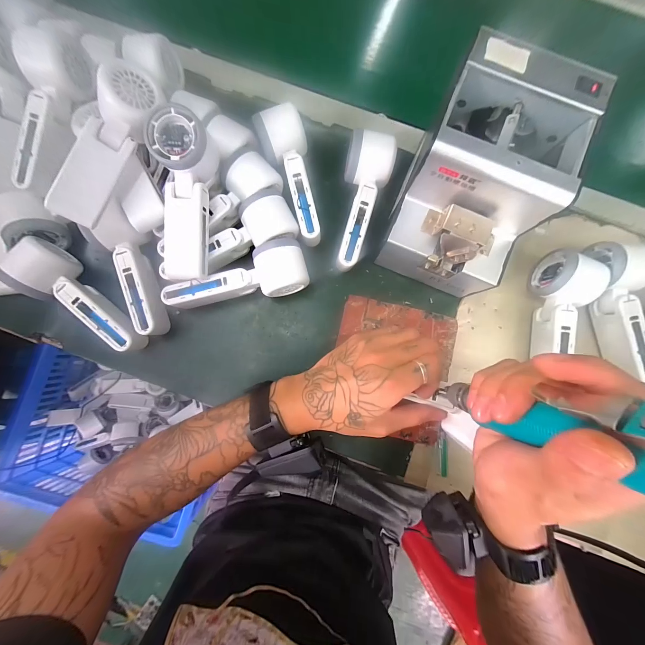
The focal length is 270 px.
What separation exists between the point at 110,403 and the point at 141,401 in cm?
6.7

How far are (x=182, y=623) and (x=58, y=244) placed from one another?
415mm

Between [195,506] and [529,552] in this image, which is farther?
[195,506]

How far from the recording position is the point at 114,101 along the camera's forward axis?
0.265 m

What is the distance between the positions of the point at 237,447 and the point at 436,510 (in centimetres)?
18.2

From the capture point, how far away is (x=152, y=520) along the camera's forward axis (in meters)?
0.270

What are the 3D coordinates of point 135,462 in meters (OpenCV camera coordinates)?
(-0.178, 0.133, 0.262)

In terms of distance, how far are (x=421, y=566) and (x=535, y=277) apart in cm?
93.8

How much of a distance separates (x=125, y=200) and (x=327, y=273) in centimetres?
23.4

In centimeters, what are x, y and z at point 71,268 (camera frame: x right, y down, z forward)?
(-29.5, -6.4, 32.2)

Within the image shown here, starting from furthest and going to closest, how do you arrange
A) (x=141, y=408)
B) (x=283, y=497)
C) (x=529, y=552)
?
(x=141, y=408) > (x=283, y=497) > (x=529, y=552)

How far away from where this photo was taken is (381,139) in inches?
12.35

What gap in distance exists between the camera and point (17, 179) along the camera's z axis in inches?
11.24

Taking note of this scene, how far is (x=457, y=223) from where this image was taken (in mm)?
259

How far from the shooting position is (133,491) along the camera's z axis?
0.828ft

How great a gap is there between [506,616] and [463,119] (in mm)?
464

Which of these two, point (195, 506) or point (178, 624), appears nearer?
point (178, 624)

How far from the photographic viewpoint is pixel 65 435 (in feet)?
2.366

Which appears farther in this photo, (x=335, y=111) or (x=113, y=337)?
(x=335, y=111)

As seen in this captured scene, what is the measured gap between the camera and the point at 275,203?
32.2 cm

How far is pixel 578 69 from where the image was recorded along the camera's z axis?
22.8 cm

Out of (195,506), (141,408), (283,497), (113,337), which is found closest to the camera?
(113,337)

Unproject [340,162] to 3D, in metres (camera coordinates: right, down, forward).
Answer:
(0.024, -0.210, 0.361)
